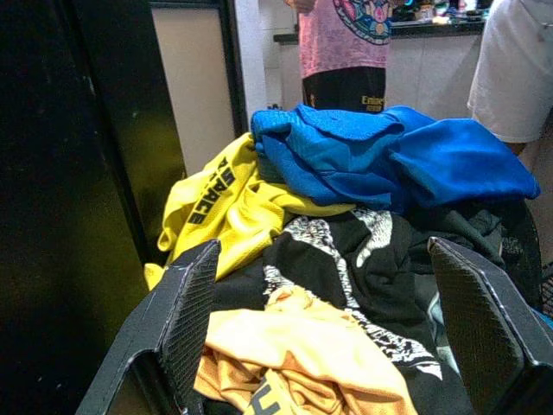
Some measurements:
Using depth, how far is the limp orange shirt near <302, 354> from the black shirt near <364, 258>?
107mm.
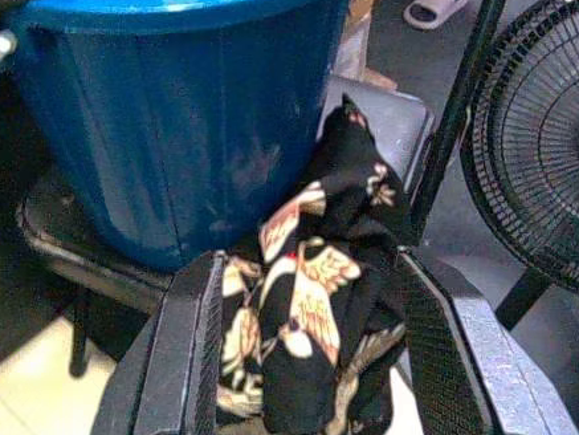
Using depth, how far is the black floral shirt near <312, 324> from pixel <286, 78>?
178mm.
